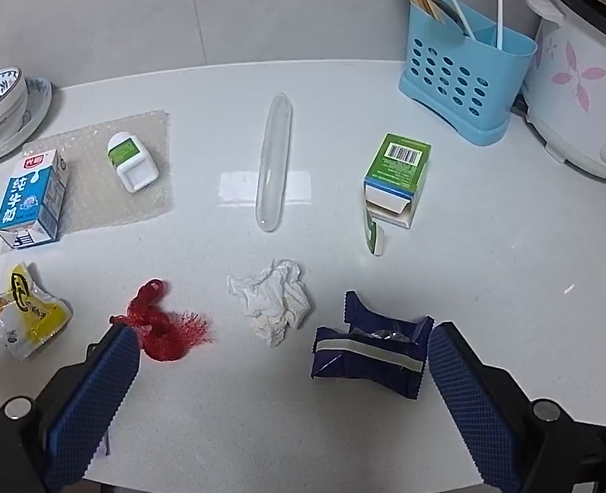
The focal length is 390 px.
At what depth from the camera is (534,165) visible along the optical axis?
424mm

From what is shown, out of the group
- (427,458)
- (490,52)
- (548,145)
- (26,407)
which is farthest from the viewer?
(548,145)

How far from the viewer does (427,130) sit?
0.46m

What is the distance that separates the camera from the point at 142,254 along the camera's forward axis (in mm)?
364

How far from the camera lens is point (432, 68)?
1.405 ft

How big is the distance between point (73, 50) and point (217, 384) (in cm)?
54.3

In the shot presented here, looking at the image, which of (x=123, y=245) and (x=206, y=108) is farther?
(x=206, y=108)

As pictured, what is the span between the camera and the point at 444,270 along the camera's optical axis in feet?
1.15

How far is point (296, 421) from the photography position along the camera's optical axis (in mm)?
282

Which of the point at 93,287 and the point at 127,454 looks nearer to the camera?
the point at 127,454

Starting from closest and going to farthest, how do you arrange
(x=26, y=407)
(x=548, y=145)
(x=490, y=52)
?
(x=26, y=407)
(x=490, y=52)
(x=548, y=145)

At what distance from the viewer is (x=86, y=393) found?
75 millimetres

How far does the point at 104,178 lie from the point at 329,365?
0.33m

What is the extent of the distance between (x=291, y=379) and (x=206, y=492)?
115mm

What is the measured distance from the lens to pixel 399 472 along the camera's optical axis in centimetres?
25.7

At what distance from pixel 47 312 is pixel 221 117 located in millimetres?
314

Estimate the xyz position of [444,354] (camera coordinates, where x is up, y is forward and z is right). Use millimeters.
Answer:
(-30, 101, 39)

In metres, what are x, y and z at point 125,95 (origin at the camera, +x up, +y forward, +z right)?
(0.225, 0.513, -0.267)

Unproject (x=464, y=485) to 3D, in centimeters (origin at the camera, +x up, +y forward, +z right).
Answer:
(-18.8, 24.6, 12.7)

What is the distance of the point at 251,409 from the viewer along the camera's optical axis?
0.29 meters

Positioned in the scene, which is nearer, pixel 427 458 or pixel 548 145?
pixel 427 458

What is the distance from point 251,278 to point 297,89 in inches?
12.00

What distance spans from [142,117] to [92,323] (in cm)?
28.5
